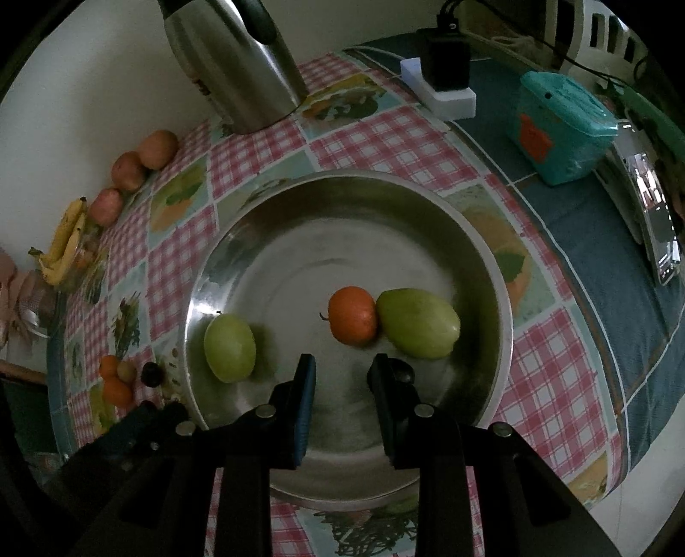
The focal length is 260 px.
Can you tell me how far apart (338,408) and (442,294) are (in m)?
0.105

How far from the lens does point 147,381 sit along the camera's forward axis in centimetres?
20.4

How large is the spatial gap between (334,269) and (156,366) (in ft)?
0.676

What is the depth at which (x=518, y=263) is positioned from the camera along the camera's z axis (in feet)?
0.532

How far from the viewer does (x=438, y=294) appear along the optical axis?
17.0 cm

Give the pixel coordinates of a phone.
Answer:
[655, 214]

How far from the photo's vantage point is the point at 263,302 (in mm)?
207

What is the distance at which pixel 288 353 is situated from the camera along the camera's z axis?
19.0cm

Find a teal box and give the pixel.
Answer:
(557, 133)

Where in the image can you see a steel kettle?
(240,64)

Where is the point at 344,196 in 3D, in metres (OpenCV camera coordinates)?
(0.002, -0.076, 0.193)

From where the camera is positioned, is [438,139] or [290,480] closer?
[290,480]

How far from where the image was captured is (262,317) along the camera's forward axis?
20.3 centimetres

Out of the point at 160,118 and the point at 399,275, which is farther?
the point at 160,118

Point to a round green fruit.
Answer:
(230, 347)

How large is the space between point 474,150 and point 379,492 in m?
0.281

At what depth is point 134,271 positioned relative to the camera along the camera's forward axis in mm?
282

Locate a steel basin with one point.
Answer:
(492,266)

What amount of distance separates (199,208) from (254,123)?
0.133 meters

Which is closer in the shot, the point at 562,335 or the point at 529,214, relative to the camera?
the point at 562,335

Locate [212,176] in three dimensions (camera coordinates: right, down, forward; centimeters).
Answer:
(-16.2, -14.9, 27.9)

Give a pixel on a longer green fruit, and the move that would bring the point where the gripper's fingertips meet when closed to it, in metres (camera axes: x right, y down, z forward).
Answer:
(418,324), offset (0.041, -0.020, 0.009)

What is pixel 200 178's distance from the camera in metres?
0.287
